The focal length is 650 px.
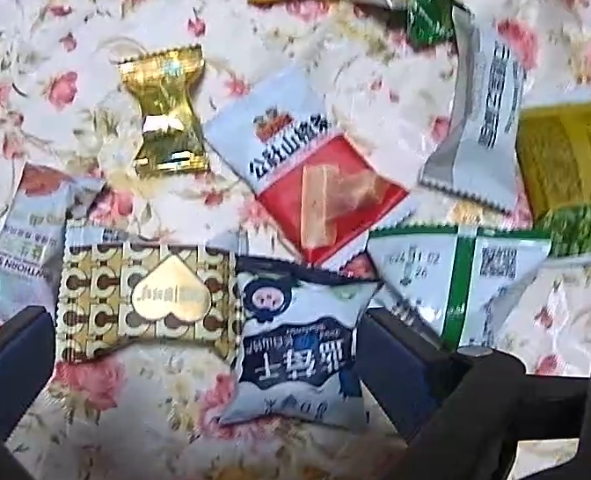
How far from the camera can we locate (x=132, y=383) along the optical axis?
0.733ft

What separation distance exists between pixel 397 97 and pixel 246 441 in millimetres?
143

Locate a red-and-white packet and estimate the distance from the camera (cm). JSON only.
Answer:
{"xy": [310, 171], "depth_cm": 23.9}

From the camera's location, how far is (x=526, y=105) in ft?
0.859

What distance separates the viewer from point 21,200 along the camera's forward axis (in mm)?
227

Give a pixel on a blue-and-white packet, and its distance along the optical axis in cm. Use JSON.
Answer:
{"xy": [302, 347], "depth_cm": 20.8}

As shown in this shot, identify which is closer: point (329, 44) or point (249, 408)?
point (249, 408)

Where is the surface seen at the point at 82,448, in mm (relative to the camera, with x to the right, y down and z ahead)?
(-73, 76, 216)

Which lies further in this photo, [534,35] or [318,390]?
[534,35]

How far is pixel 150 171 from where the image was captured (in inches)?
9.54

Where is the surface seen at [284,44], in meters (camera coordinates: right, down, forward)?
(-0.004, -0.079, 0.260)

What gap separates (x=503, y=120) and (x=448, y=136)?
2.2 cm

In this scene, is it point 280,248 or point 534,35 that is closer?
point 280,248

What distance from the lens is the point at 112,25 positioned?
0.259m

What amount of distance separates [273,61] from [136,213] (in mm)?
82

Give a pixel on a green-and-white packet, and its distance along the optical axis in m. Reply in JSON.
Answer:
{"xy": [460, 277], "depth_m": 0.208}

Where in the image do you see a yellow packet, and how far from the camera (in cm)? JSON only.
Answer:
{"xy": [570, 163], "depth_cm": 24.7}

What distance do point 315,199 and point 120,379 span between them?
95 mm

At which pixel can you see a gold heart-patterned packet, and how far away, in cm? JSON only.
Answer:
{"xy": [148, 299], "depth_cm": 21.4}

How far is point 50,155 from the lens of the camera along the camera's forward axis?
0.244 m

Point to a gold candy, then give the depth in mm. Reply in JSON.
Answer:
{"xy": [165, 123], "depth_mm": 243}

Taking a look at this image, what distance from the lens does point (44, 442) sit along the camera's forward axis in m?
0.215

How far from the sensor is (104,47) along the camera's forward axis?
0.256 metres
